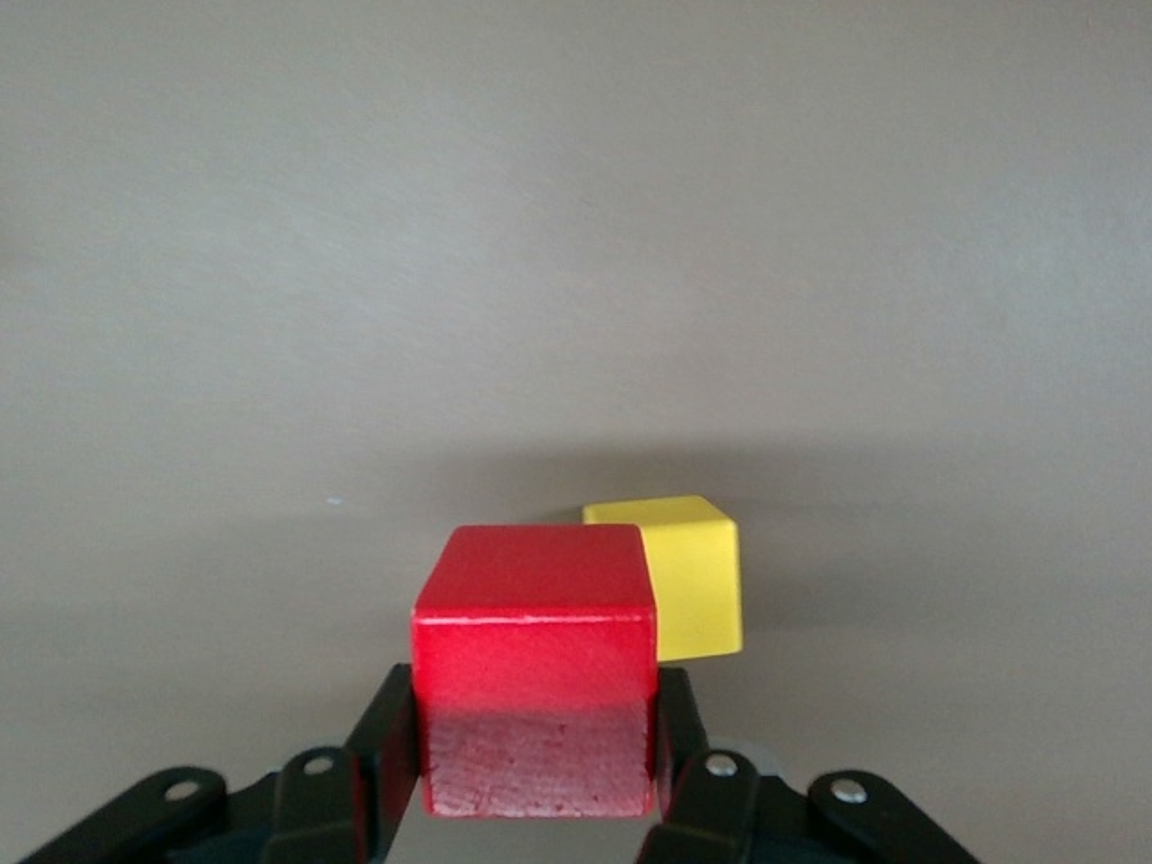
1. Would a ruler show the red block as wider than 90mm?
no
2. Quick check: how far is the red block located at (533, 616) from the yellow cube located at (690, 539)?
113mm
3. Which one is farther, camera-wise: the yellow cube or the red block?
the yellow cube
